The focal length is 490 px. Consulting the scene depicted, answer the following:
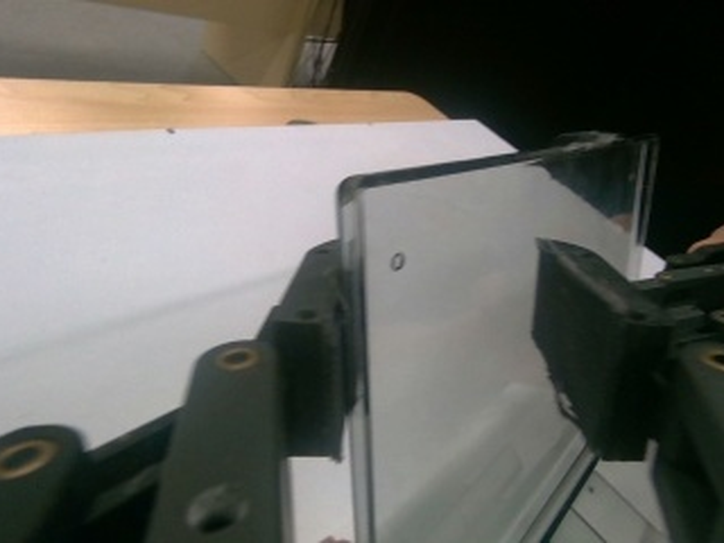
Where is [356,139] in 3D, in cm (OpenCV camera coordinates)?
(-0.4, -12.0, 44.8)

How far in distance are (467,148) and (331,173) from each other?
0.211 meters

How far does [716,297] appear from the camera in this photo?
0.225m

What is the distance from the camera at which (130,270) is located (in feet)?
0.798

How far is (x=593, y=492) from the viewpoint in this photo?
238 mm

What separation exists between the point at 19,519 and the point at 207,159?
0.312m

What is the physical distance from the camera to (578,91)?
99.6 centimetres

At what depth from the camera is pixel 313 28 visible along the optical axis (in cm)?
170.5

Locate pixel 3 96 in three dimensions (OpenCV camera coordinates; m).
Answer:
(-0.235, -0.115, 0.339)

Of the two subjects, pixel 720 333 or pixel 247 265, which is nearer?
pixel 720 333

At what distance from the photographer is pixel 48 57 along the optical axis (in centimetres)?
138.6

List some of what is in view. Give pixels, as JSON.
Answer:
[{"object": "lid", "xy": [473, 340]}]

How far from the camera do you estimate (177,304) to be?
23.9 cm

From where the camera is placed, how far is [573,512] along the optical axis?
0.225m

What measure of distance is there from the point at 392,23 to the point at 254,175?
4.107 ft

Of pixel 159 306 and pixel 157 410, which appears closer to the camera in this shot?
pixel 157 410

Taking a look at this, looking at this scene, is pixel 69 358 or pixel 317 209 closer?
pixel 69 358

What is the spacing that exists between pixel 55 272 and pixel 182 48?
1528 mm
